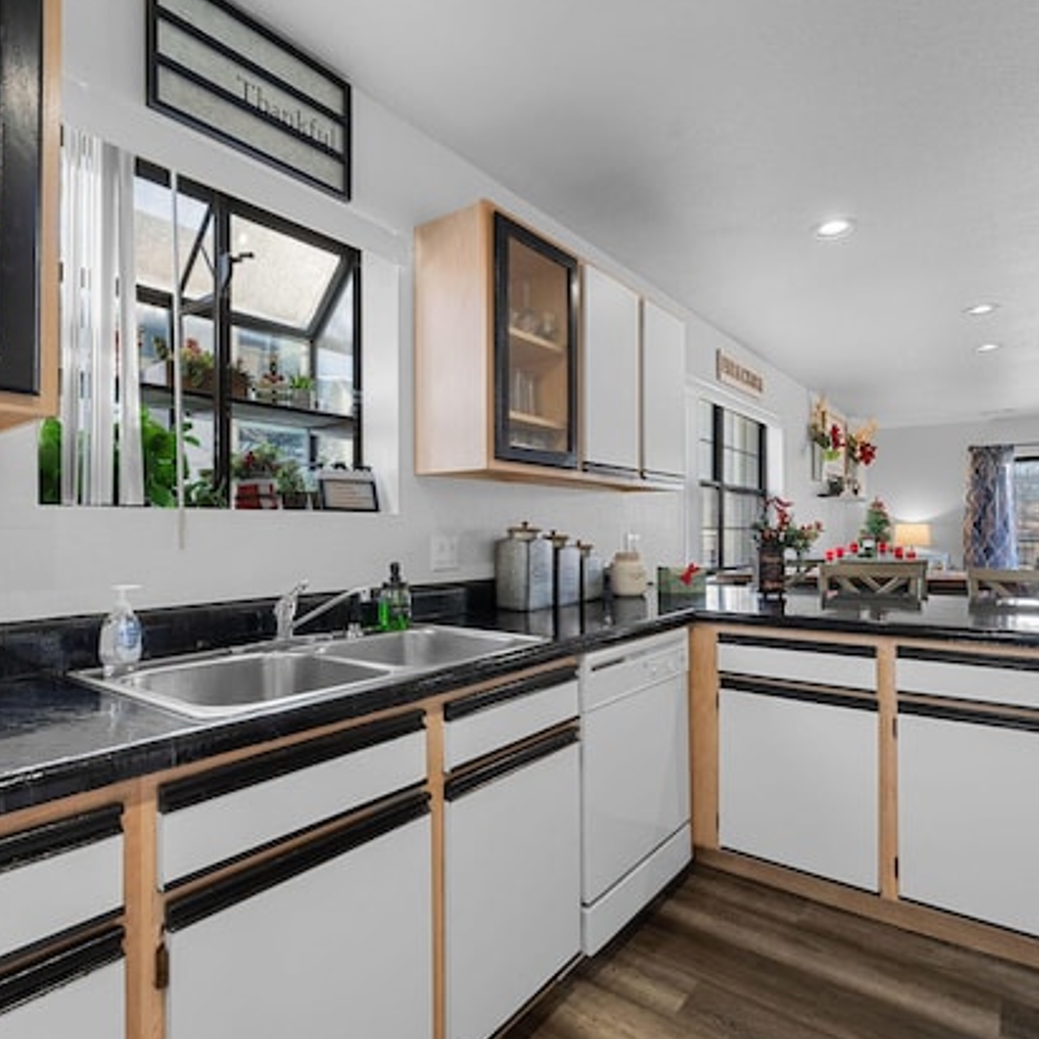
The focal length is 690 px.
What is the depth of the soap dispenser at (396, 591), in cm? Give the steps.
Endpoints: (395, 561), (395, 630)
True span ≈ 19.5 cm
Span in the image = 630 − 561 = 69 px
Distance = focal length × true span ÷ span in the image = 690 × 19.5 ÷ 69 = 195.0 cm
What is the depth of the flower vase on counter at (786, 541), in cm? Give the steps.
Endpoints: (817, 521), (769, 599)
True span ≈ 36.3 cm
Span in the image = √((817 − 769)² + (599 − 521)²) = 92 px
Distance = focal length × true span ÷ span in the image = 690 × 36.3 ÷ 92 = 272.2 cm
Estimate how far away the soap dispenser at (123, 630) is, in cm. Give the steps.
Endpoints: (120, 584), (120, 675)
True span ≈ 17.5 cm
Span in the image = 675 − 584 = 91 px
Distance = focal length × true span ÷ span in the image = 690 × 17.5 ÷ 91 = 132.7 cm
